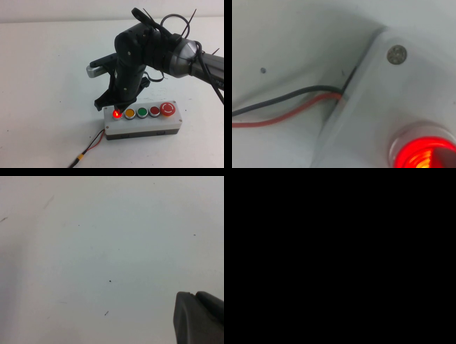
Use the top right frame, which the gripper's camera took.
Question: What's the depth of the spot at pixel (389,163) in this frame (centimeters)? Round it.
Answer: 14 centimetres

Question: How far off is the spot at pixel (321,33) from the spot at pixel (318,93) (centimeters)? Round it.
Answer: 3 centimetres

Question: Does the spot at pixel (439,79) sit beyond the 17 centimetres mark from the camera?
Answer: no

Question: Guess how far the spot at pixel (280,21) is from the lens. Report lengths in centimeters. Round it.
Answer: 20 centimetres

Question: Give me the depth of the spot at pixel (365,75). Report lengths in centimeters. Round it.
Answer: 14 centimetres

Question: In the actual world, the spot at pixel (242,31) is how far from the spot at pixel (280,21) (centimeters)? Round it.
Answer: 2 centimetres

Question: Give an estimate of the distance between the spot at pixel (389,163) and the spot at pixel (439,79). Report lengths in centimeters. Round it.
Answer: 4 centimetres

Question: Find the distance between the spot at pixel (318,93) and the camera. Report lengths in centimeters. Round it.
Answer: 21 centimetres

